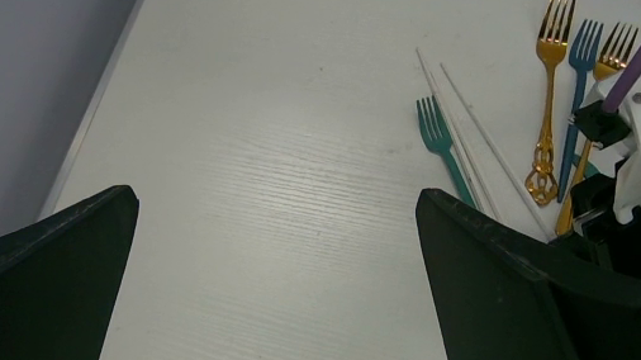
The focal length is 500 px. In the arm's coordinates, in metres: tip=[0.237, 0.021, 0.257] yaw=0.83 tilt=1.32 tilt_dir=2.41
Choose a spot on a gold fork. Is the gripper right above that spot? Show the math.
Gold fork: at (554, 34)
Spot straight below the gripper: (301, 302)
Error right in the image ≈ 0.236 m
Error up in the image ≈ 0.236 m
Image right, in the arm's axes = (cos(yaw), sin(yaw)) = (cos(0.83), sin(0.83)) = (0.675, 0.738)
Image up, in the arm's axes = (-sin(yaw), cos(yaw)) = (-0.738, 0.675)
Move = error right × image right + error up × image up = 0.236 × (0.675, 0.738) + 0.236 × (-0.738, 0.675) = (-0.015, 0.333) m
Target = tip + move = (0.237, 0.021) + (-0.015, 0.333) = (0.222, 0.354) m
Distance to move = √((-0.015)² + 0.333²) = 0.333 m
Lined up (within 0.02 m)? 0.333 ≥ 0.02, so no
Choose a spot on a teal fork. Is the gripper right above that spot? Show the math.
Teal fork: at (438, 140)
Spot straight below the gripper: (301, 302)
Error right in the image ≈ 0.118 m
Error up in the image ≈ 0.132 m
Image right, in the arm's axes = (cos(yaw), sin(yaw)) = (cos(0.83), sin(0.83)) = (0.675, 0.738)
Image up, in the arm's axes = (-sin(yaw), cos(yaw)) = (-0.738, 0.675)
Move = error right × image right + error up × image up = 0.118 × (0.675, 0.738) + 0.132 × (-0.738, 0.675) = (-0.018, 0.176) m
Target = tip + move = (0.237, 0.021) + (-0.018, 0.176) = (0.219, 0.197) m
Distance to move = √((-0.018)² + 0.176²) = 0.177 m
Lined up (within 0.02 m)? 0.177 ≥ 0.02, so no
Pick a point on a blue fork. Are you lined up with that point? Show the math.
Blue fork: at (584, 47)
Spot straight below the gripper: (301, 302)
Error right in the image ≈ 0.261 m
Error up in the image ≈ 0.223 m
Image right, in the arm's axes = (cos(yaw), sin(yaw)) = (cos(0.83), sin(0.83)) = (0.675, 0.738)
Image up, in the arm's axes = (-sin(yaw), cos(yaw)) = (-0.738, 0.675)
Move = error right × image right + error up × image up = 0.261 × (0.675, 0.738) + 0.223 × (-0.738, 0.675) = (0.012, 0.343) m
Target = tip + move = (0.237, 0.021) + (0.012, 0.343) = (0.249, 0.364) m
Distance to move = √(0.012² + 0.343²) = 0.343 m
Lined up (within 0.02 m)? 0.343 ≥ 0.02, so no
